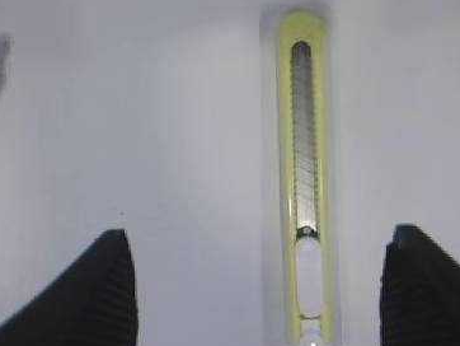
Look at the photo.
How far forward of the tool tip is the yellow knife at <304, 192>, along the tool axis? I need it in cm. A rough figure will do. 8
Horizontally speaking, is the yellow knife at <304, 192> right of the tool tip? yep
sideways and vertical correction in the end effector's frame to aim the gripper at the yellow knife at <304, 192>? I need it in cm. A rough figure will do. right: 2, down: 4
